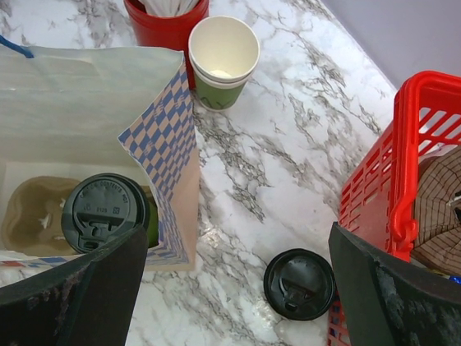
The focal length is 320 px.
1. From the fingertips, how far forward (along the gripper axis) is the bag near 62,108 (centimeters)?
Around 16.2 centimeters
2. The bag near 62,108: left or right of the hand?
Left
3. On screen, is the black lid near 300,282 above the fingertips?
No
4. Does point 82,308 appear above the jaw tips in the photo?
No
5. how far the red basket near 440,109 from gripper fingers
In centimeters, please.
Around 26.4 centimeters
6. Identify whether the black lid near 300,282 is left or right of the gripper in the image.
Right
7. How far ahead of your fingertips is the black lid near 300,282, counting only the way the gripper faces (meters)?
Around 0.107 meters
